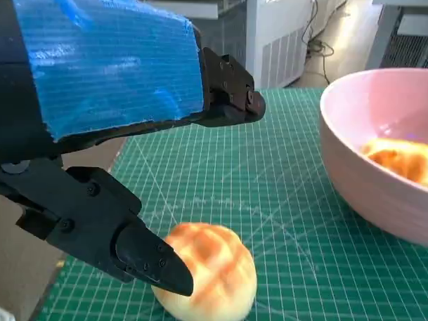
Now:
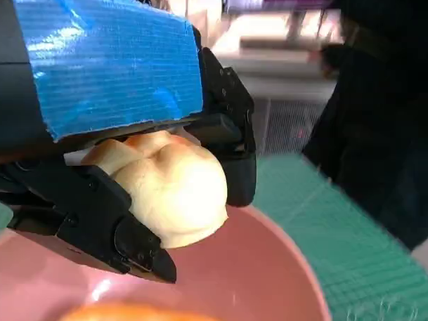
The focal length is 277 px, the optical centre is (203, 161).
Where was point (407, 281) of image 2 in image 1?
out of view
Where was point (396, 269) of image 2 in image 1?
out of view
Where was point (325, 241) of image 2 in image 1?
out of view
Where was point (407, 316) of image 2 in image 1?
out of view
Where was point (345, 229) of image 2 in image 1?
out of view
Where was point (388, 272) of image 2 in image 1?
out of view
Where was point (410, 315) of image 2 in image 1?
out of view
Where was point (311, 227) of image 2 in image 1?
out of view
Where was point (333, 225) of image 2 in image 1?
out of view
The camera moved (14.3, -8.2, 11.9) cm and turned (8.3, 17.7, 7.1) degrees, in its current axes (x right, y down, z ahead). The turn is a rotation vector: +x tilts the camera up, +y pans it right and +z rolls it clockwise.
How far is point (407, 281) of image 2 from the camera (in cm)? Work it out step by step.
Same point in image 1: out of view, so can't triangulate
Depth by eye ≈ 25.0 cm
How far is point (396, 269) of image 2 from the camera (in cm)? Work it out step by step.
Same point in image 1: out of view, so can't triangulate
Depth by eye ≈ 26.1 cm
